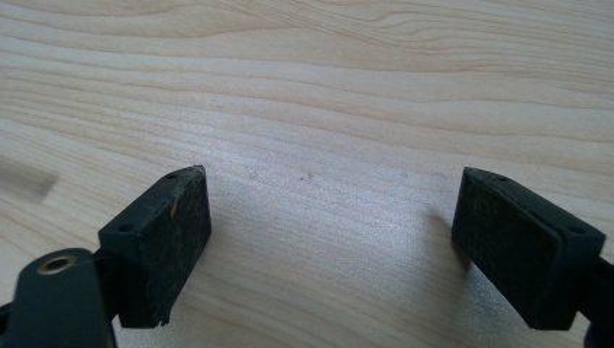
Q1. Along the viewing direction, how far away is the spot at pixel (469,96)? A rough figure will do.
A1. 129 mm

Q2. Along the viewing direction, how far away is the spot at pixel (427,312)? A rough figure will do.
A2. 91 mm

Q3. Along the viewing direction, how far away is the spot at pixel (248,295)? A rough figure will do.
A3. 93 mm

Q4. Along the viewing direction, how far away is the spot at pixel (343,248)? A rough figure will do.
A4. 99 mm

